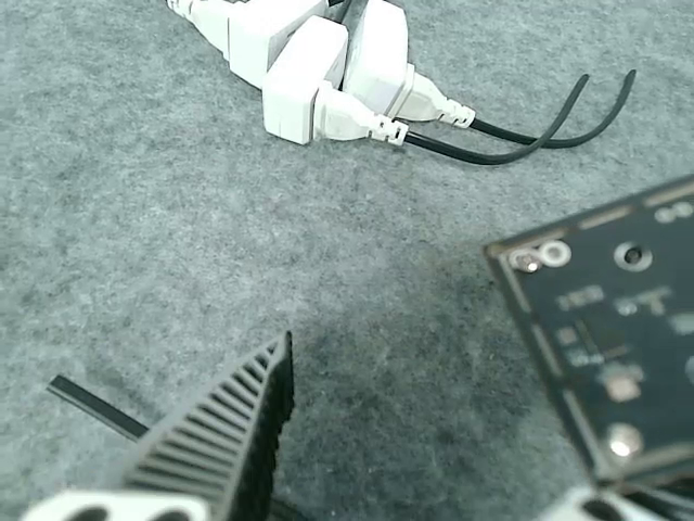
please estimate depth for the spot at (194, 53)
(Unit: m) Format: JSON
Answer:
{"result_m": 0.166}
How far away from the viewer does the spot at (89, 308) sit (m)? Format: JSON
Answer:
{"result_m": 0.139}
Compare the depth of the spot at (74, 474) and the spot at (497, 304). Which is farther? Format: JSON
Answer:
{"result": "spot at (497, 304)"}
